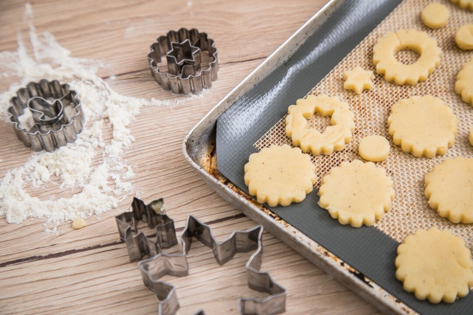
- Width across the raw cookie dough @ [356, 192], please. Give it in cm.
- I'd estimate 4.6 centimetres.
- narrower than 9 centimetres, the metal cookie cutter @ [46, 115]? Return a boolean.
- true
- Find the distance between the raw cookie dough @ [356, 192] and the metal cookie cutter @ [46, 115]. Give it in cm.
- 22.5 centimetres
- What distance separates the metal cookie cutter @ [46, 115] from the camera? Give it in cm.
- Around 53.6 centimetres.
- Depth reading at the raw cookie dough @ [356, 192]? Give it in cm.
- That's 47.0 centimetres.
